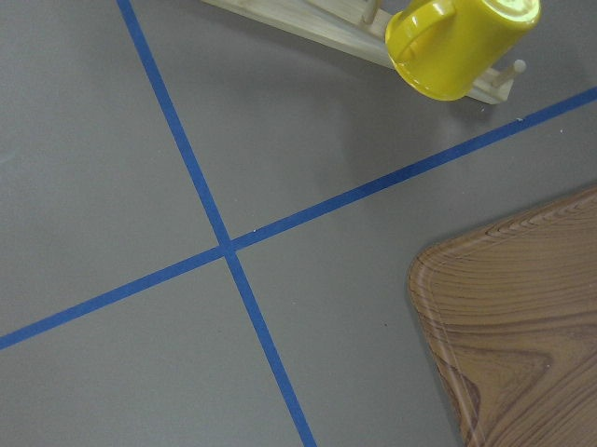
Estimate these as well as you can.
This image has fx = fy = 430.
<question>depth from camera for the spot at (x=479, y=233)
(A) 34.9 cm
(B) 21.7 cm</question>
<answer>A</answer>
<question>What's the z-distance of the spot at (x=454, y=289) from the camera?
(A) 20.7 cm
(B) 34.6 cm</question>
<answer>B</answer>
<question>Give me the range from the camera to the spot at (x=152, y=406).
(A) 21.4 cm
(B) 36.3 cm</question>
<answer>B</answer>
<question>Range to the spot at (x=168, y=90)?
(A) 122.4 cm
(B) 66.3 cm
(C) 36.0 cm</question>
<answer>C</answer>
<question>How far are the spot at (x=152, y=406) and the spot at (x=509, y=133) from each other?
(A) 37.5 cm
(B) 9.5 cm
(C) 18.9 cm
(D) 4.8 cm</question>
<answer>A</answer>
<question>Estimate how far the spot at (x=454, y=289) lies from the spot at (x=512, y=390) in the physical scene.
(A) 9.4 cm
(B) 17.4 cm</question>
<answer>A</answer>
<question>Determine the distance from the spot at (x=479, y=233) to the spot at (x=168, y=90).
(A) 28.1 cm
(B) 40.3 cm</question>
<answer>A</answer>
